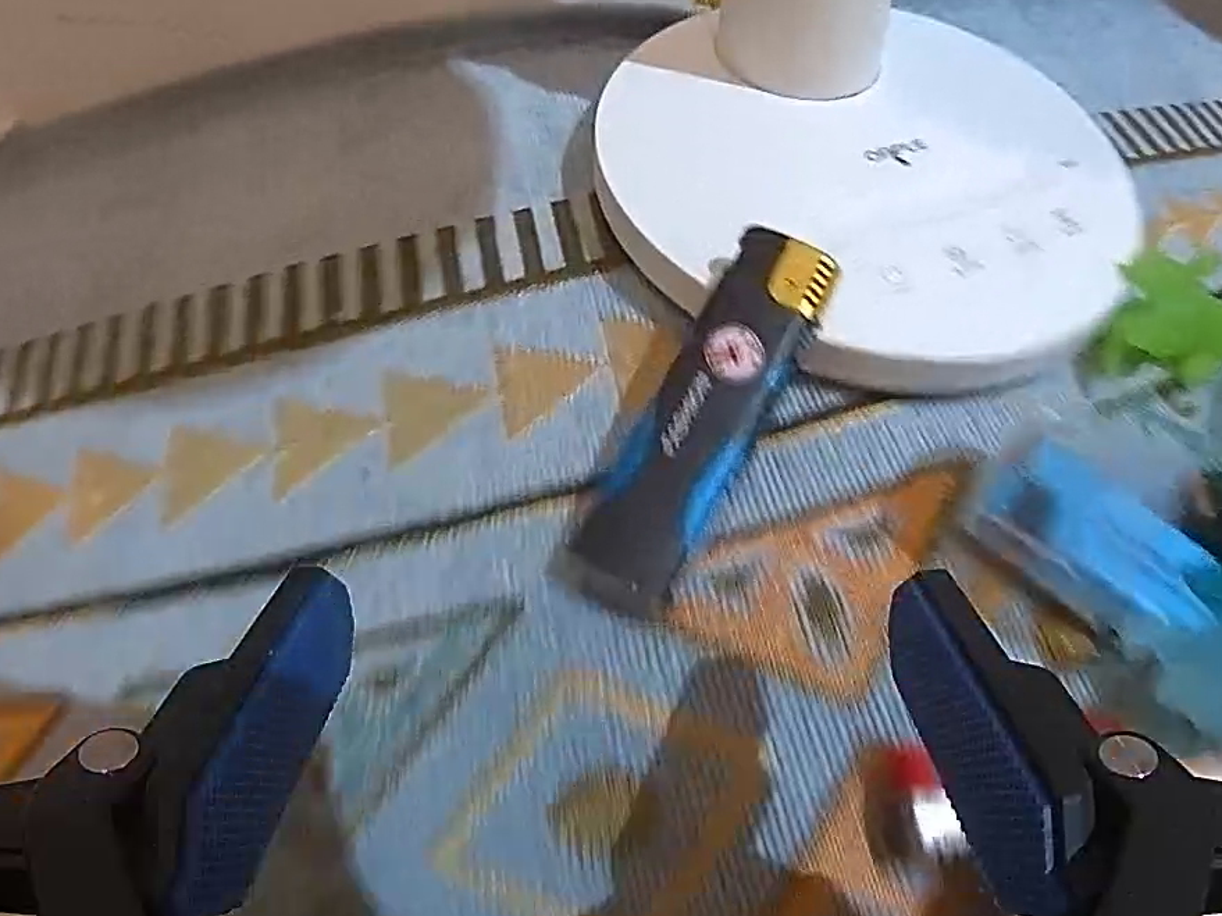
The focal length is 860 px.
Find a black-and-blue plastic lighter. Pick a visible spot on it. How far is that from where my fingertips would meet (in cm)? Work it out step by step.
Where the fingertips would meet: at (613, 575), depth ≈ 13.1 cm
Black-and-blue plastic lighter: at (701, 420), depth ≈ 16.2 cm
Forward = object depth - fingertip depth = 16.2 - 13.1 = 3.1 cm
Right of the fingertips ≈ 1.7 cm
Down from the fingertips ≈ -2.2 cm
Total distance = √(forward² + right² + down²) = √(3.1² + 1.7² + (-2.2)²) = 4.2 cm
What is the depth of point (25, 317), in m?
0.205
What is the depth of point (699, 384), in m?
0.165
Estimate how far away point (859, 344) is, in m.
0.177
